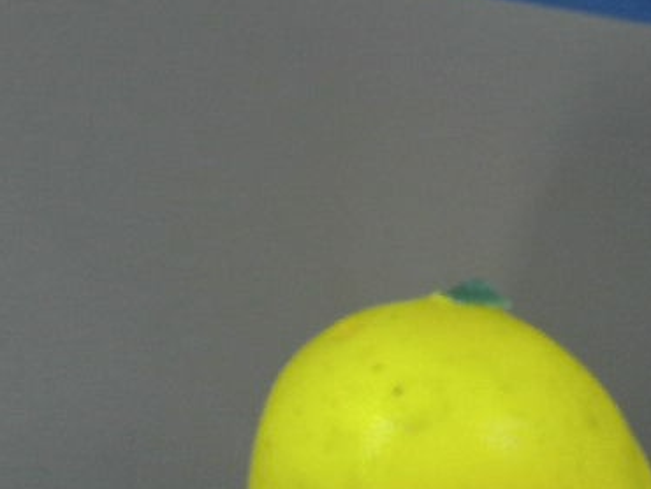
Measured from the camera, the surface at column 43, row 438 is 207 mm away.
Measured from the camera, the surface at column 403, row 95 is 193 mm away.
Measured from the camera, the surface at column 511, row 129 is 194 mm away.
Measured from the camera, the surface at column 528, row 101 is 193 mm away.
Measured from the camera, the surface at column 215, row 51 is 192 mm away.
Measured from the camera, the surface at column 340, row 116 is 194 mm away.
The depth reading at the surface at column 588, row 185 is 197 mm.
